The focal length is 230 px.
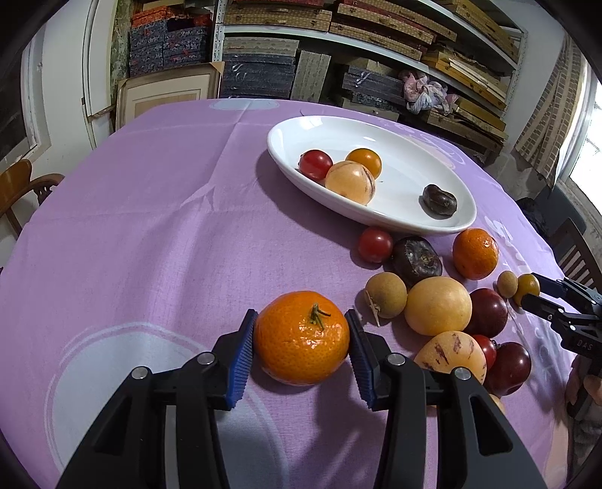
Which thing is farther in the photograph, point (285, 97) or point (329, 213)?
point (285, 97)

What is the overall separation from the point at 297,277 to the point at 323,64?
1307 millimetres

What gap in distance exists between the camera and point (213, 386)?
0.065m

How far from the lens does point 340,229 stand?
0.640 feet

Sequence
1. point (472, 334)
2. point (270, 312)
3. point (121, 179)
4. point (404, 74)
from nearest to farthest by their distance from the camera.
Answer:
1. point (270, 312)
2. point (472, 334)
3. point (121, 179)
4. point (404, 74)

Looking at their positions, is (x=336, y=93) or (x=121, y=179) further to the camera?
(x=336, y=93)

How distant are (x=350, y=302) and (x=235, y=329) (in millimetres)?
75

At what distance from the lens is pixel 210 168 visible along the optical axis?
0.231 metres

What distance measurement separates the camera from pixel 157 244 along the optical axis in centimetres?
15.3

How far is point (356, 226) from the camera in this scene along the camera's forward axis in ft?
0.659

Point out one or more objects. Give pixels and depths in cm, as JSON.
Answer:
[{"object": "red tomato", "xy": [315, 164], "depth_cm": 20.2}, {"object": "stemmed mandarin", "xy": [303, 337], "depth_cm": 9.1}, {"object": "purple tablecloth", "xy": [150, 226], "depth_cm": 16.4}]

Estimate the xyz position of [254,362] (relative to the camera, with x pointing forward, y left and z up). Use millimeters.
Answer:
(114, 26, -58)

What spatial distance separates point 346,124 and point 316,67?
1.026 meters

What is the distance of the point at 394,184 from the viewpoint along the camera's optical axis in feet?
0.835

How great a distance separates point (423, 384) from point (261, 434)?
3.20 inches

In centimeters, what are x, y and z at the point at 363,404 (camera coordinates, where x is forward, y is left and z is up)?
(10.6, -3.4, -8.2)

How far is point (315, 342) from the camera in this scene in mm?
91

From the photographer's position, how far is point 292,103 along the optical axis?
0.488 m
